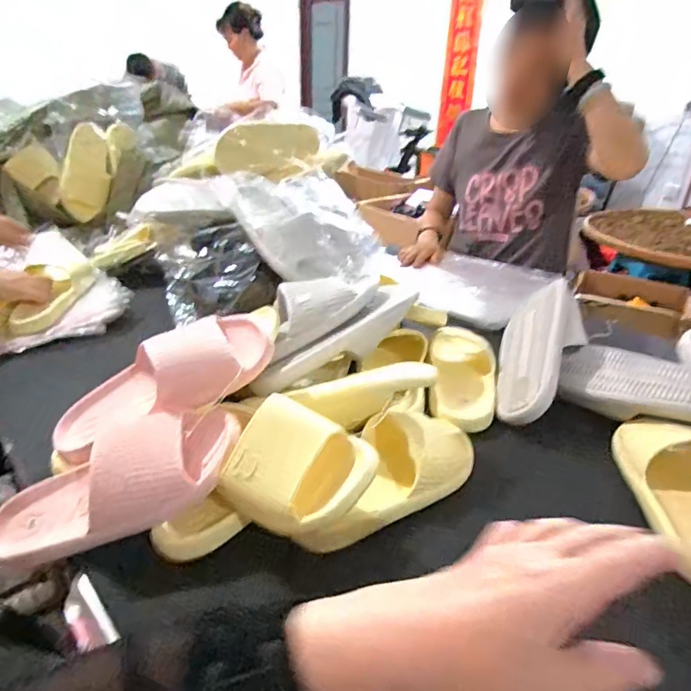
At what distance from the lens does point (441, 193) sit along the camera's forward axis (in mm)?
1453

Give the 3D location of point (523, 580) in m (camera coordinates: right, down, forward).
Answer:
(0.080, 0.105, 0.217)

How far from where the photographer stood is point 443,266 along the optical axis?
116.7cm

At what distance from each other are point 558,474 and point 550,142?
83.7cm

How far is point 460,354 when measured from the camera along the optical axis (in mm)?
760

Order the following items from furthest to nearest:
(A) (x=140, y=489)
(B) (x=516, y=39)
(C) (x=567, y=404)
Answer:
(B) (x=516, y=39), (C) (x=567, y=404), (A) (x=140, y=489)

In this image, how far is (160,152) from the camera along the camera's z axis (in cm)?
124.7

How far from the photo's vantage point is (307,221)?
86.3 centimetres

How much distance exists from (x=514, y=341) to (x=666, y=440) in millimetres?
250

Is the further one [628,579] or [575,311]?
[575,311]

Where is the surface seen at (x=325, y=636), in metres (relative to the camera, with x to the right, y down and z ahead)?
(-0.009, 0.133, 0.221)

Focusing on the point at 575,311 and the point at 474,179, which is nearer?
the point at 575,311

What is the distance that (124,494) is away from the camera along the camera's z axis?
440mm

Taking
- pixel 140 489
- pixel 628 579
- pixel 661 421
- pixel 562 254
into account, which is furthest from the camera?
pixel 562 254

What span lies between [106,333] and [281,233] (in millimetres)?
362

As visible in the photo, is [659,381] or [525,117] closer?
[659,381]

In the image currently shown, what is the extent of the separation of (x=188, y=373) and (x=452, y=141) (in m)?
1.162

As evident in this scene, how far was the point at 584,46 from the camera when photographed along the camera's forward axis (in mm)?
1027

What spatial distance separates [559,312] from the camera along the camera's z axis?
28.27 inches

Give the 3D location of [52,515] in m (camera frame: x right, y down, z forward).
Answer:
(-0.295, 0.171, 0.490)

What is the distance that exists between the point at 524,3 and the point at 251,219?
2.420 ft

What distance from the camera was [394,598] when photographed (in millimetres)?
230

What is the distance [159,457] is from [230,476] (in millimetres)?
71
